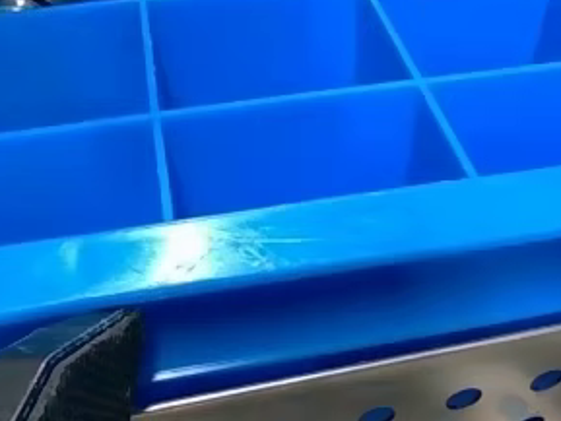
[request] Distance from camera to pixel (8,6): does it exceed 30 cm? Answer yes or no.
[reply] no
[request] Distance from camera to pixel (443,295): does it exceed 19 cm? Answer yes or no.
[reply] no
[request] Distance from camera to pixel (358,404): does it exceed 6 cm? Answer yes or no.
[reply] yes
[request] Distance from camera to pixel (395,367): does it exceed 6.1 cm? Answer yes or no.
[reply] yes
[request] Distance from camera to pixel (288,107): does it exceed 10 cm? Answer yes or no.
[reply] yes
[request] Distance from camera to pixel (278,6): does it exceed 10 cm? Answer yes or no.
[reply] yes
